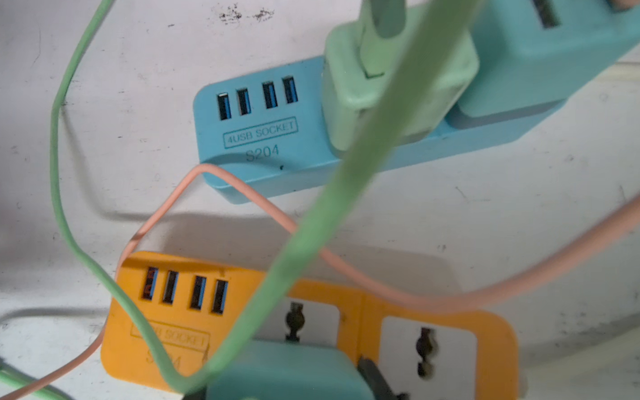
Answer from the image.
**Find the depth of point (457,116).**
About 12.5 centimeters.

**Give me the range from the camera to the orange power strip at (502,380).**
About 11.4 centimeters.

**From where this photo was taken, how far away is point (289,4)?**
About 18.2 centimeters.

